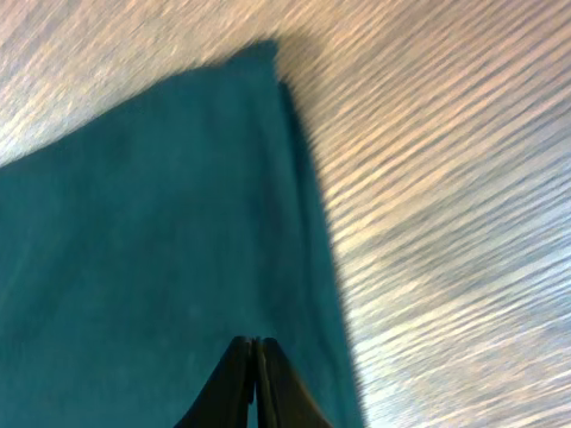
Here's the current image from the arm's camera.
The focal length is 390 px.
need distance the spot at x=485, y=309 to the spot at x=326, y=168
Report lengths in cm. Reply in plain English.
The distance of the spot at x=485, y=309 from the spot at x=326, y=168 is about 7.0cm.
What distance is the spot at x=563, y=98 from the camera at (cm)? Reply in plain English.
Relative to the camera, the spot at x=563, y=98 sits at a depth of 11.9cm.
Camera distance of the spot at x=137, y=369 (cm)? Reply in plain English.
Looking through the camera, the spot at x=137, y=369 is about 16.5cm away.
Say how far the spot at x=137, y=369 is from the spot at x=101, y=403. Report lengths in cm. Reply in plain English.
The spot at x=137, y=369 and the spot at x=101, y=403 are 2.9cm apart.
